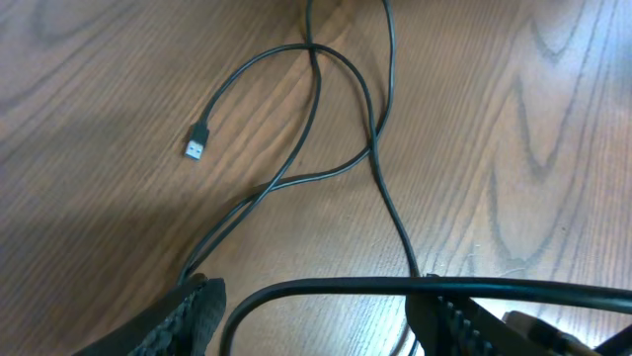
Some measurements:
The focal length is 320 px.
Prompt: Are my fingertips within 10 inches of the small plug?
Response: yes

